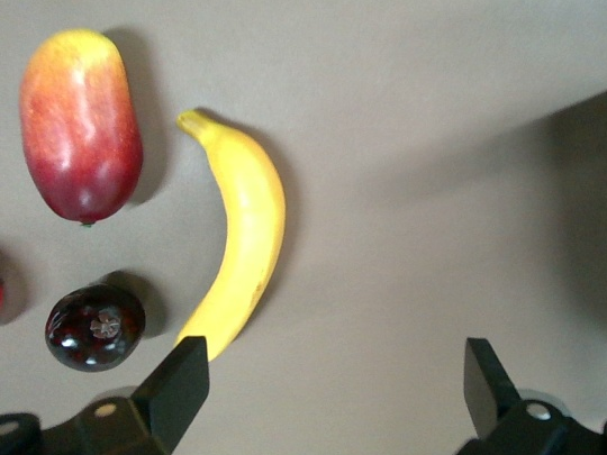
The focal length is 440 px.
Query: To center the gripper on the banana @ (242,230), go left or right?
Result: left
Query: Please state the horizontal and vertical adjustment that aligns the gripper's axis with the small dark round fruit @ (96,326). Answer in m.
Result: left by 0.173 m, then down by 0.039 m
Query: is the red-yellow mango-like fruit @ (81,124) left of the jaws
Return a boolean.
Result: true
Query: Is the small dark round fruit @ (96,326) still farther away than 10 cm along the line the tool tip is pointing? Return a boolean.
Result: true
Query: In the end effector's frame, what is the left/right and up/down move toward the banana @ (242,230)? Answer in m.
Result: left by 0.069 m, then up by 0.029 m
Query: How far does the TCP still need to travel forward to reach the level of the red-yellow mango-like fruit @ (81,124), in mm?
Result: approximately 99 mm
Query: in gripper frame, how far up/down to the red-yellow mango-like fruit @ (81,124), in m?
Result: up by 0.096 m
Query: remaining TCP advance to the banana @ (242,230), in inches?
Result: approximately 4.8 in
